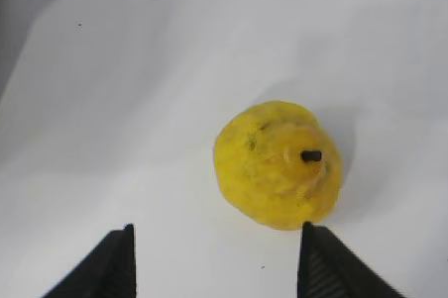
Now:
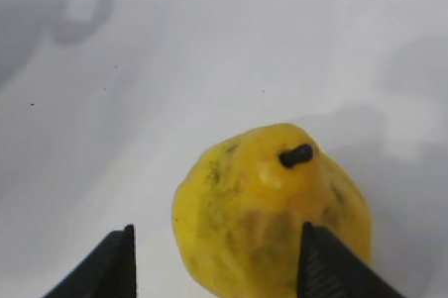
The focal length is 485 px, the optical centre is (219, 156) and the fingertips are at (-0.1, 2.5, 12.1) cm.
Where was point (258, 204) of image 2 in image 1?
[281, 175]
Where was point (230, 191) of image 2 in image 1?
[262, 160]
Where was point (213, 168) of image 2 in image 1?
[250, 138]
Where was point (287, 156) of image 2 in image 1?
[306, 154]
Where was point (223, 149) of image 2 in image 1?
[258, 124]
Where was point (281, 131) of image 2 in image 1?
[304, 137]
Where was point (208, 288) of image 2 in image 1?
[234, 206]
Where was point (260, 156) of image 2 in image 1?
[289, 153]
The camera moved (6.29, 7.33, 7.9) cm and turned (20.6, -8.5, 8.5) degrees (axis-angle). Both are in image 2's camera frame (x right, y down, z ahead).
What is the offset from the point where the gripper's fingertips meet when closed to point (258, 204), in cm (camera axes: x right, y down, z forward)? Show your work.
In image 1: (281, 175)
Lens distortion: small
Without the rotation = (281, 175) rotated by (-20.6, 8.5, -8.5) degrees = (381, 347)
Disparity in y = 347 - 204 = 143 px
Pixels from centre = 347 - 156 = 191 px
Depth = (focal length × move down - pixels from centre × move ahead) / disparity = (485 × 7.33 - 191 × 7.9) / 143 = (3555.05 - 1508.9) / 143 = 2046.15 / 143 = 14.3 cm
Right of the camera = (x - centre x) × depth / focal length = (258 - 219) × 14.3 / 485 = 1.1 cm
Down from the camera = (y - centre y) × depth / focal length = (204 - 156) × 14.3 / 485 = 1.4 cm
From the fingertips = (right, down, depth) - fingertips = (1.1, 1.4, 14.3) - (-0.1, 2.5, 12.1) = (1.2, -1.1, 2.2) cm
If I closed now, would that point be between the fingertips? no
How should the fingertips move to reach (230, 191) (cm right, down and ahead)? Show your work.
In image 1: (262, 160)
Lens distortion: small
Without the rotation = (262, 160) rotated by (-20.6, 8.5, -8.5) degrees = (356, 332)
Disparity in y = 332 - 191 = 141 px
Pixels from centre = 332 - 156 = 176 px
Depth = (focal length × move down - pixels from centre × move ahead) / disparity = (485 × 7.33 - 176 × 7.9) / 141 = (3555.05 - 1390.4) / 141 = 2164.65 / 141 = 15.4 cm
Right of the camera = (x - centre x) × depth / focal length = (230 - 219) × 15.4 / 485 = 0.3 cm
Down from the camera = (y - centre y) × depth / focal length = (191 - 156) × 15.4 / 485 = 1.1 cm
From the fingertips = (right, down, depth) - fingertips = (0.3, 1.1, 15.4) - (-0.1, 2.5, 12.1) = (0.4, -1.4, 3.3) cm
If I closed now, would that point be between the fingertips? no
